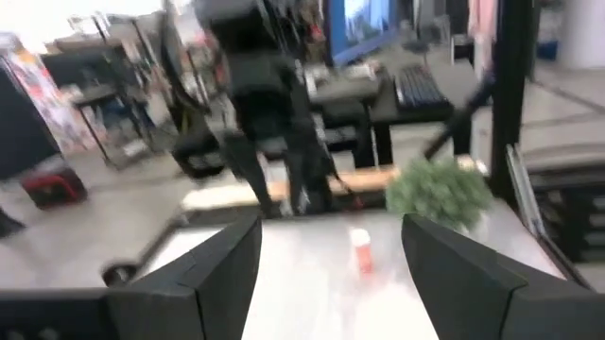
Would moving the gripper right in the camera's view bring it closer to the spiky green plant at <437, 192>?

yes

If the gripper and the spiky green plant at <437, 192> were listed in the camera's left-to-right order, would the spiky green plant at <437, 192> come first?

no

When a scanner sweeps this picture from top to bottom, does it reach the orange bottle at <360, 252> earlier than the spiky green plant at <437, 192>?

no

